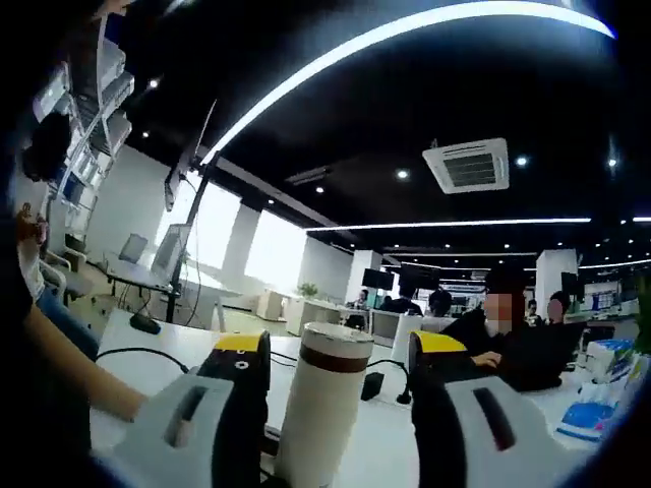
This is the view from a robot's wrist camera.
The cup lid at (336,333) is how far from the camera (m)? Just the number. 0.15
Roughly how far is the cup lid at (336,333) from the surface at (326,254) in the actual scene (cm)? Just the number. 656
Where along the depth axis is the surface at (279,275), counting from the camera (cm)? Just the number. 545
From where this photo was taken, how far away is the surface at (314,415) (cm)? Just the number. 12
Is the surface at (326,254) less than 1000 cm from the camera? Yes.
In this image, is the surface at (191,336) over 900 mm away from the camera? No.
